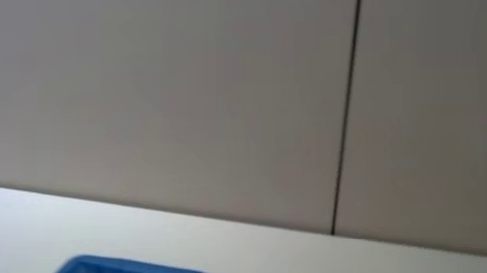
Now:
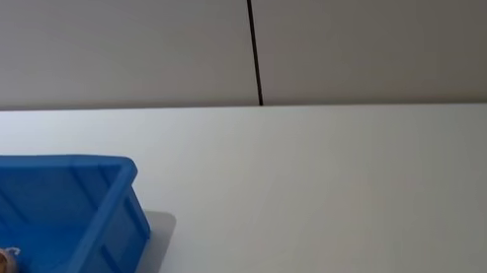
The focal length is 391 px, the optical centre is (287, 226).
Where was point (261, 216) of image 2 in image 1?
out of view
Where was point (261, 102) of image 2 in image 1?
[332, 232]
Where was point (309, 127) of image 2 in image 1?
[376, 262]
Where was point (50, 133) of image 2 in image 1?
[153, 231]
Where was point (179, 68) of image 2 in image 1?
[271, 195]
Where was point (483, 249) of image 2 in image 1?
out of view
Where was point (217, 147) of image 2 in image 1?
[295, 268]
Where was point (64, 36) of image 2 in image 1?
[185, 159]
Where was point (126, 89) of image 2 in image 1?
[222, 203]
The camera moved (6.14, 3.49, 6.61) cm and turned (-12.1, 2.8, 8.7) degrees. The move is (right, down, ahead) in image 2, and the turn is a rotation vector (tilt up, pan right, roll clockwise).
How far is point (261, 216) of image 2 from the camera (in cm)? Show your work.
In image 1: out of view, so can't triangulate
Estimated depth ≈ 34.9 cm
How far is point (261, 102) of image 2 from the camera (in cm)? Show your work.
In image 1: (332, 232)
Lens distortion: small
Corrected for the turn = (332, 232) rotated by (12.1, -2.8, -8.7) degrees = (308, 143)
Disparity in x = 308 - 261 = 47 px
Pixels from centre = 308 - 287 = 21 px
Depth = (focal length × move right - pixels from centre × move ahead) / disparity = (391 × 6.14 - 21 × 6.61) / 47 = (2400.74 - 138.81) / 47 = 2261.93 / 47 = 48.1 cm
